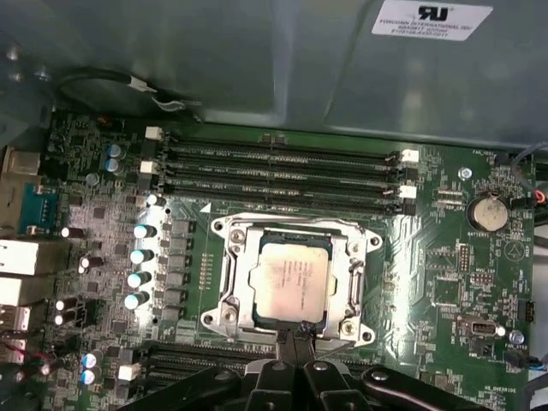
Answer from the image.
Let me know the depth of point <305, 122>. (Unit: inches) -> approx. 7.9 in
Work out how far point <305, 122> is from point <450, 284>. (Unit: inches) -> approx. 5.2 in
what's the real distance point <276, 296> to point <351, 253>
(Unit: inches) -> approx. 2.0 in
Given 20 in, is point <81, 212> nearer the camera than that? True or false? -> true
So how far away from us is point <276, 296> in this picture? (Unit: inches) -> approx. 7.8 in
Checking: how far is point <455, 390> from my camera right now? (Unit: inches) -> approx. 7.8 in
What is the distance between point <455, 390> and point <81, 212>, measured point to point? (Unit: inches) -> approx. 9.9 in
